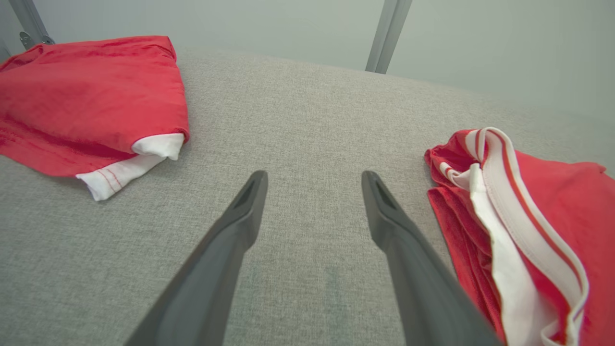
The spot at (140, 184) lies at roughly 17.0 cm from the camera.
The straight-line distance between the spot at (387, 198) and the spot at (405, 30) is 72.9 cm.
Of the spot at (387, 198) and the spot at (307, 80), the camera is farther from the spot at (307, 80).
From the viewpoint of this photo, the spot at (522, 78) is 72.5 cm away.
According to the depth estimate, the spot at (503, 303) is 13.0 cm from the camera.
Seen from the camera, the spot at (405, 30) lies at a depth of 65.0 cm.
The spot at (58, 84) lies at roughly 17.4 cm from the camera.
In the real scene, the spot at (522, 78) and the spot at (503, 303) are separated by 90.7 cm, point to point.
